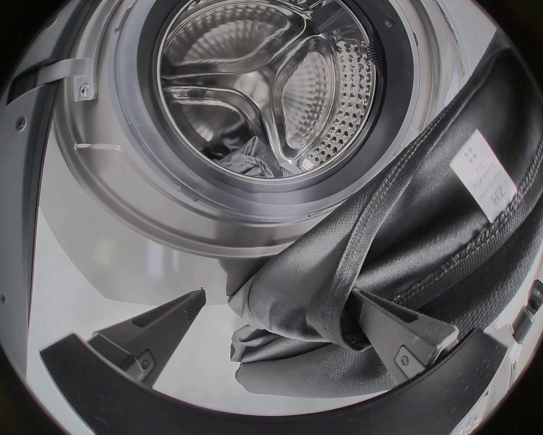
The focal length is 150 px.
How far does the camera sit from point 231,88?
26.9 centimetres

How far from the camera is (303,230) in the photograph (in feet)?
0.746

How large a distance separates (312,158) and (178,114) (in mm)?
385

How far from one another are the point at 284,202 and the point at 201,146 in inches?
12.81

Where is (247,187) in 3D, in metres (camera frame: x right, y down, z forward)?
(-0.035, -0.044, 0.211)

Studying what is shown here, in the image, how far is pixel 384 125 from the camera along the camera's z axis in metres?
0.160

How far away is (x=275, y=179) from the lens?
0.235 m

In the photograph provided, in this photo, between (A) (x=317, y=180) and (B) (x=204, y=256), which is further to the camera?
(A) (x=317, y=180)

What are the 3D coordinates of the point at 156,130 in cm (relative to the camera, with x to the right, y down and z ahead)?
(-8.7, -6.6, 8.4)

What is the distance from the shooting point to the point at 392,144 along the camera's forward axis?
0.505 ft

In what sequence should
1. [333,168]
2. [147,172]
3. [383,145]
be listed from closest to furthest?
[147,172], [383,145], [333,168]

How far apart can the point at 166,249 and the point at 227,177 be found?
0.122 metres

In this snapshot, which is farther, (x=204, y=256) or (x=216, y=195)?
(x=204, y=256)

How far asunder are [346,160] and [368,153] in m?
0.040

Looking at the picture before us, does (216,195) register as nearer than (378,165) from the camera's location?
Yes

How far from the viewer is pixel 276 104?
322 mm

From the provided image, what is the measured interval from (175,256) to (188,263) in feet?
0.078

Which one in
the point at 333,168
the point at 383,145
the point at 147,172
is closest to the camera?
the point at 147,172

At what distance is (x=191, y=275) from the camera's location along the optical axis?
20.9cm

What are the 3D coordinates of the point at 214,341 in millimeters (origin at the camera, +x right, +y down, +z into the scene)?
(-131, 285, 261)

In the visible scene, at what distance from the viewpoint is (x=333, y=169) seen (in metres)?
0.230

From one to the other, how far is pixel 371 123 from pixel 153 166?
0.971 ft

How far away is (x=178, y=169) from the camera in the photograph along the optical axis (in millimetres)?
109
